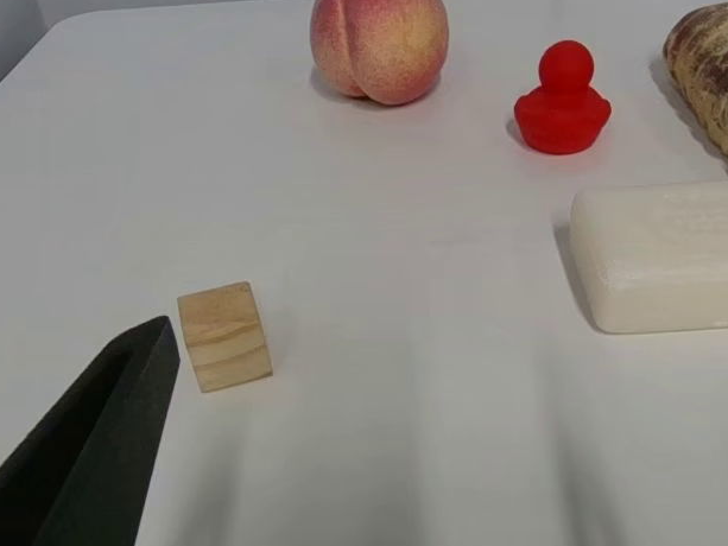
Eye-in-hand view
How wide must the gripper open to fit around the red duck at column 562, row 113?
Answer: 3.6 centimetres
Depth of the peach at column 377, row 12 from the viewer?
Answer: 37.9 centimetres
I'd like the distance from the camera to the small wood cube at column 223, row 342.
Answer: 24.8 centimetres
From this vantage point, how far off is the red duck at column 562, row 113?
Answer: 35.6 centimetres
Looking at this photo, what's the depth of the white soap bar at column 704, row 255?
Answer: 25.8 centimetres
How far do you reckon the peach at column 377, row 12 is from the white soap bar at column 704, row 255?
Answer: 21.9 centimetres
